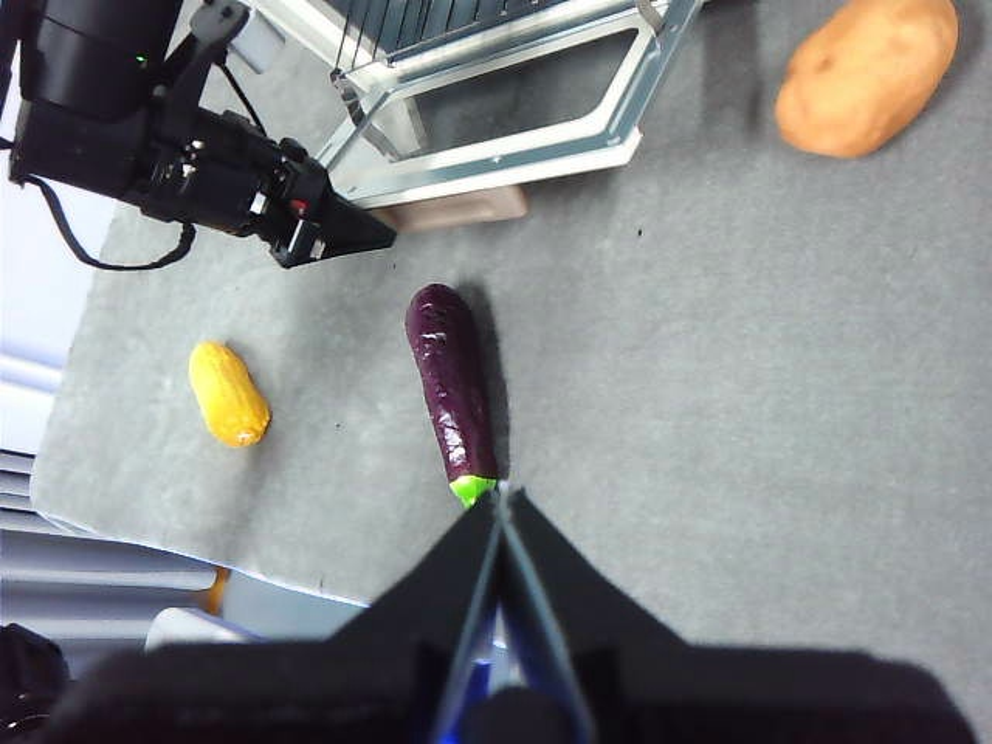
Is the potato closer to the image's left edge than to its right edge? no
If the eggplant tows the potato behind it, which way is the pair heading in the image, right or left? left
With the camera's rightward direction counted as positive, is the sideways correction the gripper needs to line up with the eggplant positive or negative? negative
